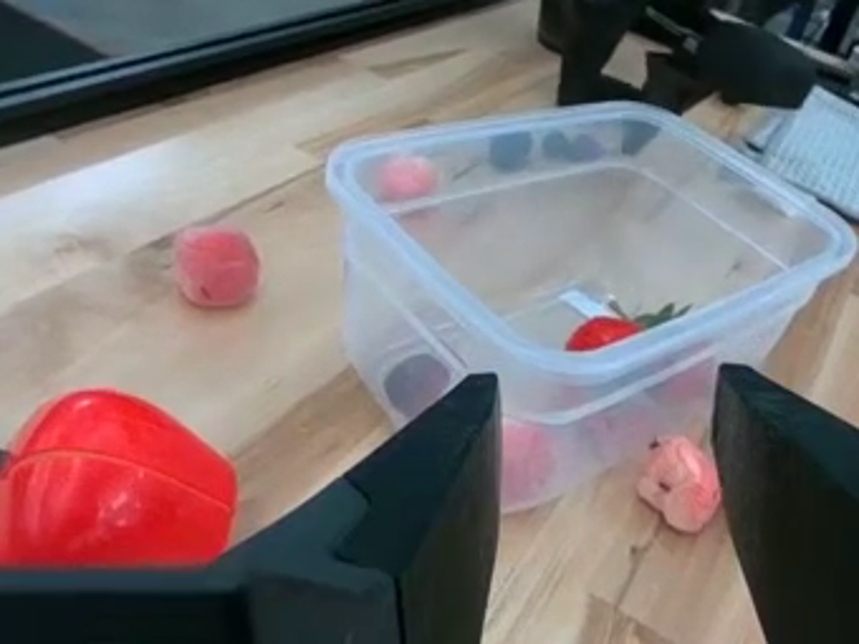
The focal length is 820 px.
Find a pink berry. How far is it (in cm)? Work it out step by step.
Pixel: (213, 258)
Opposite edges: (175, 267), (258, 267)
Size in pixels = 258 − 175 = 83 px
True size ≈ 3.0 cm
Distance = focal length × true size / size in pixels = 820 × 3.0 / 83 = 29.6 cm
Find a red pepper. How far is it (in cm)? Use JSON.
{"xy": [107, 491], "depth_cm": 18.3}
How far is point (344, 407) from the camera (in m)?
0.286
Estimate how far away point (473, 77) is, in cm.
56.2
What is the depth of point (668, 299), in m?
0.369
